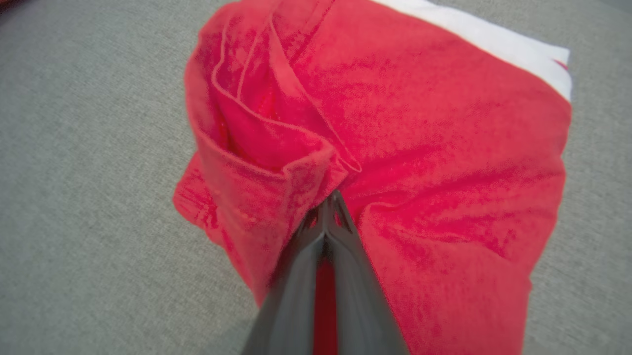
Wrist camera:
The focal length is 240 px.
Find the depth of the surface at (375, 47). Reply in plain English.
Answer:
From the lens, the surface at (375, 47) is about 141 mm away.
The surface at (517, 195) — depth? Reply in plain English.
Answer:
The surface at (517, 195) has a depth from the camera of 120 mm.
How far off is the surface at (158, 112) from whoever took this picture? Reply in plain English.
Answer:
By my estimate, the surface at (158, 112) is 143 mm from the camera.
Which has the lower depth value, the surface at (178, 14) or the surface at (223, 322)? Reply in plain English.
Answer:
In this photo, of the surface at (178, 14) and the surface at (223, 322), the one closer to the camera is the surface at (223, 322).
For this image, determine the depth of the surface at (113, 160). Reply in plain English.
Answer:
The surface at (113, 160) has a depth from the camera of 136 mm.
Can you tell how far the surface at (244, 311) is from the camera? Reply in plain English.
Answer:
The surface at (244, 311) sits 112 mm from the camera.
